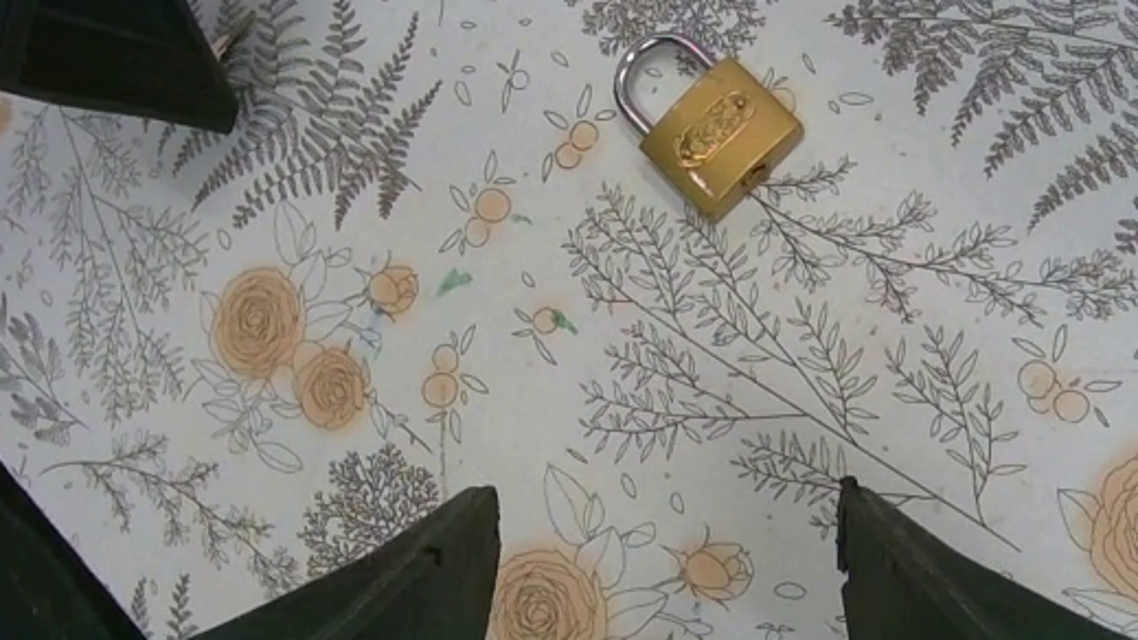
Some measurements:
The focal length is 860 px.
I'm wondering whether the brass padlock at (x=724, y=134) is less wide than 5 centimetres. Answer yes or no.
yes

distance from camera to the brass padlock at (x=724, y=134)?
23.7 centimetres

